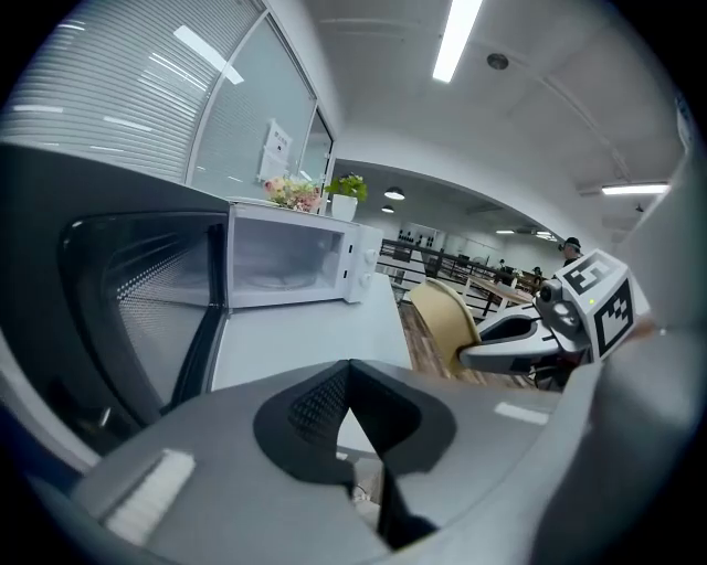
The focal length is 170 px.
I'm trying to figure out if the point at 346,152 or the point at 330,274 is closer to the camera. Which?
the point at 330,274
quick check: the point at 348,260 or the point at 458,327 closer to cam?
the point at 458,327
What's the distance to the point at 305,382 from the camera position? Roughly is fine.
around 3 inches
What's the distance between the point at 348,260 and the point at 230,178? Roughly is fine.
around 35 inches
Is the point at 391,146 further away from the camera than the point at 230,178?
yes
